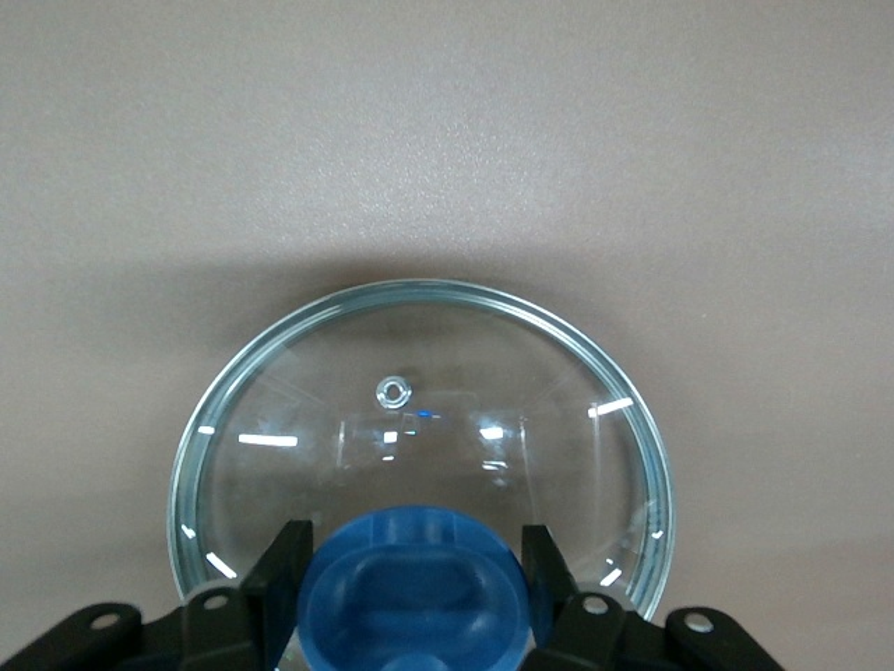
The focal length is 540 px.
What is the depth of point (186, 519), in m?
0.189
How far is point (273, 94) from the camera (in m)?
0.171
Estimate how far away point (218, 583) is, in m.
0.119
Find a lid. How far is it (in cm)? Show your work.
Pixel: (414, 392)
Opposite edges: (184, 430), (664, 454)
Span in the image = sqrt((664 - 184)^2 + (454 - 430)^2) = 481 px
Actual span: about 17.1 cm
Depth = focal length * actual span / span in the image = 540 * 17.1 / 481 = 19.2 cm
